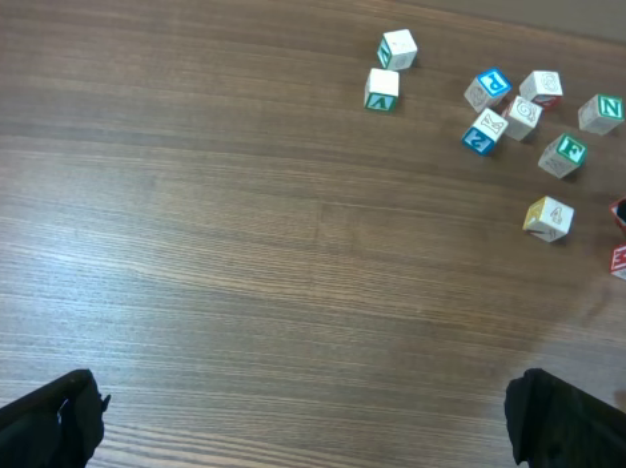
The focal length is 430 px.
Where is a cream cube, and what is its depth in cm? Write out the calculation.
Pixel: (521, 113)
Opposite edges: (503, 111), (534, 126)
Size in pixels = √((534 - 503)² + (126 - 111)²) = 34 px
True size ≈ 3.6 cm
Depth = focal length · true size / size in pixels = 430 · 3.6 / 34 = 45.5 cm
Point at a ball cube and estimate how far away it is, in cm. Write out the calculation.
Pixel: (480, 138)
Opposite edges: (473, 149), (496, 115)
Size in pixels = √((496 - 473)² + (149 - 115)²) = 41 px
True size ≈ 4.0 cm
Depth = focal length · true size / size in pixels = 430 · 4.0 / 41 = 42.0 cm
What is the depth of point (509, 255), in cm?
43.1
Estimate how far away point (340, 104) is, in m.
0.470
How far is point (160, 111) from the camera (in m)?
0.444
